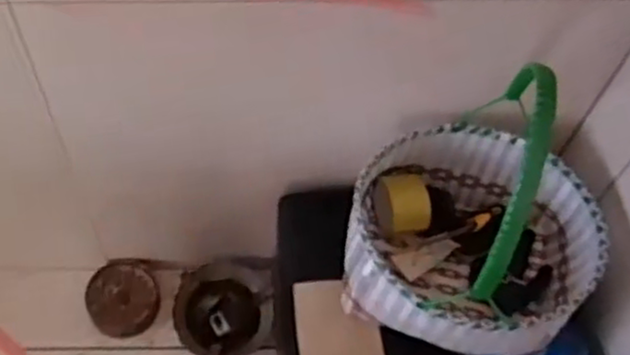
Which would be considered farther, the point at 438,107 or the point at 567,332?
the point at 438,107

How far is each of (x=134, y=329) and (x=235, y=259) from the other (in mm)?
247

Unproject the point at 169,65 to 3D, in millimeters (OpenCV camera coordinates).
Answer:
(-264, -200, 1208)

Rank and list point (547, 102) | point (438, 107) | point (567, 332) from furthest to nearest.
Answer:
point (438, 107)
point (567, 332)
point (547, 102)

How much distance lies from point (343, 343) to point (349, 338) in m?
0.012

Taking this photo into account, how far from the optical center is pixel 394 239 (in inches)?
44.36

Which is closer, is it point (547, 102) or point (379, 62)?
point (547, 102)

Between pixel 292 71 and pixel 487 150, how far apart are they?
365 mm

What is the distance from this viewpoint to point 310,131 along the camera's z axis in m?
1.256

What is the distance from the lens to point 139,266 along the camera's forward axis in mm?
1402

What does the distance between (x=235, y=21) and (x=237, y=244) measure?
0.454 metres

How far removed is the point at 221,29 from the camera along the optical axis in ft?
3.916

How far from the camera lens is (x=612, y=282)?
103.9 centimetres

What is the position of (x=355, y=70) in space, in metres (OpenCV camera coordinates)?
(0.066, -0.183, 1.179)

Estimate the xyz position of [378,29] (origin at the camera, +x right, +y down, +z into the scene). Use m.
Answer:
(0.101, -0.242, 1.129)

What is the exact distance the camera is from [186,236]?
1378mm

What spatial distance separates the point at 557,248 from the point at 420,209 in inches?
8.43

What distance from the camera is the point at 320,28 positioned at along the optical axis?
1164mm

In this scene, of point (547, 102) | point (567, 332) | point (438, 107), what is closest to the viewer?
point (547, 102)

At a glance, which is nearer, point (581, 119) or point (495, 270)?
point (495, 270)

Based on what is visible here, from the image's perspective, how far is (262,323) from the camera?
1.399 m

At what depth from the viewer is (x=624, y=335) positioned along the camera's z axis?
1.017 meters

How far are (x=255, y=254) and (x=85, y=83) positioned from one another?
477mm
